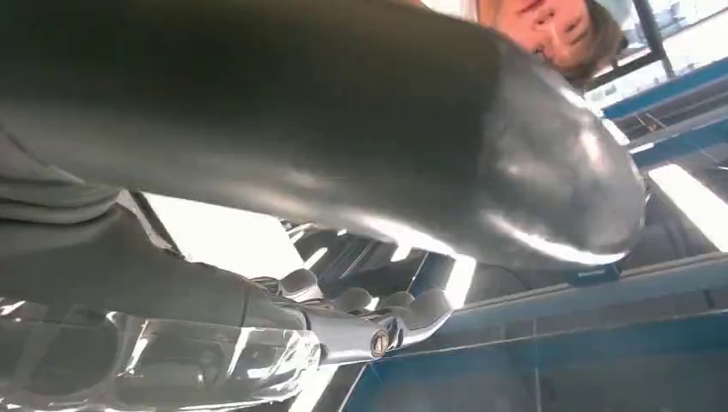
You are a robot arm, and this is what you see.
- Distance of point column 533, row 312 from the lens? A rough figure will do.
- 6 ft.
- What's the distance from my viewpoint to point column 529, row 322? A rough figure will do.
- 6 ft.
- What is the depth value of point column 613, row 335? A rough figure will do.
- 5 ft.
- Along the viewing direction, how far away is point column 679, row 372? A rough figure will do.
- 5 ft.
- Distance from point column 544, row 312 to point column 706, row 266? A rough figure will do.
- 2 ft.
